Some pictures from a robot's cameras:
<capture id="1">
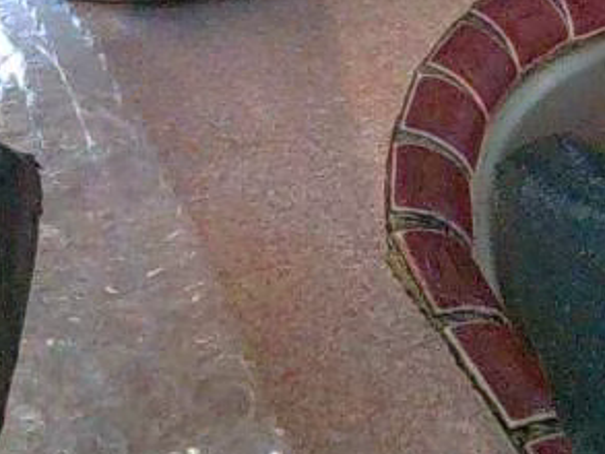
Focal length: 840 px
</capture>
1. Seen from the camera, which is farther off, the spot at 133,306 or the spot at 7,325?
spot at 133,306
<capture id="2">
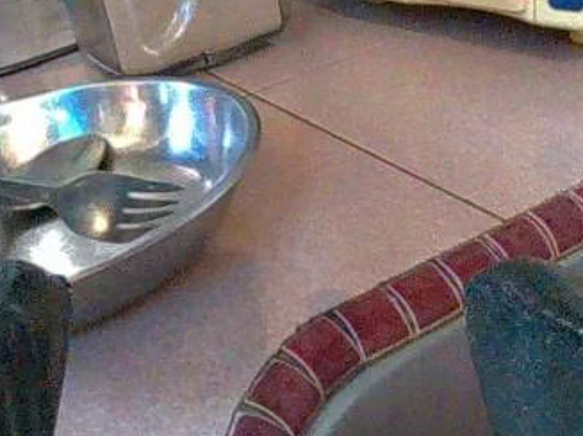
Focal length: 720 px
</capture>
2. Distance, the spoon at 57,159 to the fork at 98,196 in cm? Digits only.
6.2
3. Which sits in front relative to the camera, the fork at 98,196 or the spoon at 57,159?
fork
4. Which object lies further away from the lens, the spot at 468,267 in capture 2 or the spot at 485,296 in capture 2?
spot at 468,267 in capture 2
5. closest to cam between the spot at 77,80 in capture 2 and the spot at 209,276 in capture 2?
spot at 209,276 in capture 2
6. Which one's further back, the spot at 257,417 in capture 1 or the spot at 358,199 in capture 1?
spot at 358,199 in capture 1
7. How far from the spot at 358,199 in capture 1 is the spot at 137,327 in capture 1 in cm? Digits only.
4.4
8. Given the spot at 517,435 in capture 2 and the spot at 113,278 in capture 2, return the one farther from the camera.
spot at 113,278 in capture 2
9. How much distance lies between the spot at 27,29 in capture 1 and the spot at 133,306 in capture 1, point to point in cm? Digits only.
9.4
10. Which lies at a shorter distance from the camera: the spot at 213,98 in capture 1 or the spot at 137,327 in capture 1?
spot at 137,327 in capture 1
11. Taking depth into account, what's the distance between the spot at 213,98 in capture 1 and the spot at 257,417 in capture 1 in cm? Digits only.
7.5
